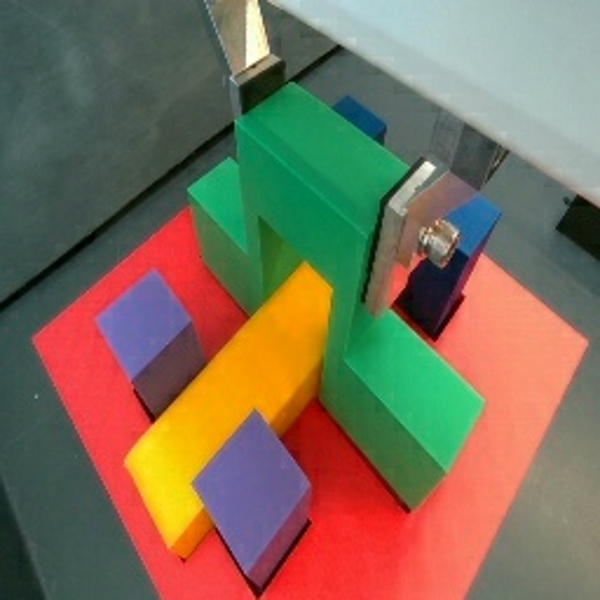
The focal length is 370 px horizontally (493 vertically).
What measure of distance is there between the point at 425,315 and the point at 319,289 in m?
0.06

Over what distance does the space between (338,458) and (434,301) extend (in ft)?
0.26

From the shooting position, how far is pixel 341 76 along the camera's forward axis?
40.9cm

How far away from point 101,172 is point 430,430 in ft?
0.97

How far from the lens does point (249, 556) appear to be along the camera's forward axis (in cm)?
11.7

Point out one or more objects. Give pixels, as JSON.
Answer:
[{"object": "blue block", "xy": [451, 258]}]

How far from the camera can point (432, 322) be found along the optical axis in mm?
201

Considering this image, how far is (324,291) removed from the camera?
19.0cm

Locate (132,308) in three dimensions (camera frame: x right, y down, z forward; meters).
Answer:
(-0.068, 0.002, 0.156)

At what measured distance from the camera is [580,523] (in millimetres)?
218

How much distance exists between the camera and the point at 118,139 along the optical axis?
31.3cm

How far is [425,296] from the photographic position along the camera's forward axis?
0.20 m

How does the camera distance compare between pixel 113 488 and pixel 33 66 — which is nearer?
pixel 113 488

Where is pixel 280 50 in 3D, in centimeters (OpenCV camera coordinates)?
(-1.3, -19.9, 38.4)

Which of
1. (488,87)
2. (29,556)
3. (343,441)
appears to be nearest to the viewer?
(488,87)

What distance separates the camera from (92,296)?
224 mm

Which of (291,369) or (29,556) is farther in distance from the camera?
(29,556)

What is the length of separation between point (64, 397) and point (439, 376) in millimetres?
192
